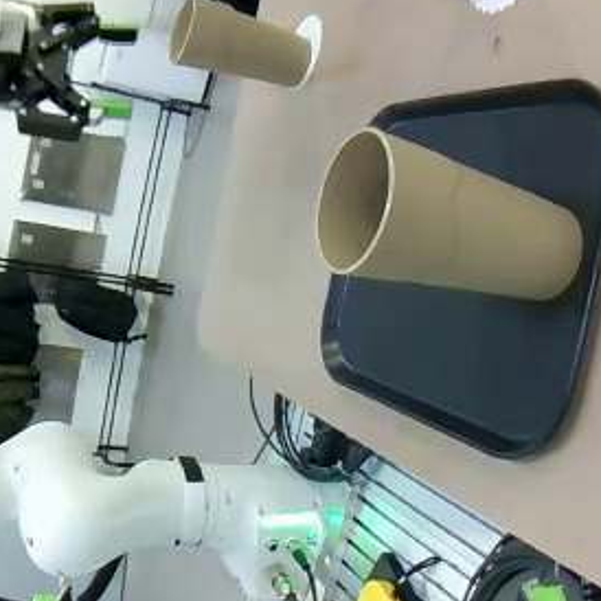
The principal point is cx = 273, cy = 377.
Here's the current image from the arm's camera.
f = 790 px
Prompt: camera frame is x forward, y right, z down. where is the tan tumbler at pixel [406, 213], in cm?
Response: 41.4, 7.1, -9.0

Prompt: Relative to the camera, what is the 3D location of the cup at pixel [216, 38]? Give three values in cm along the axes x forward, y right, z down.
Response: 84.5, -6.7, -39.3

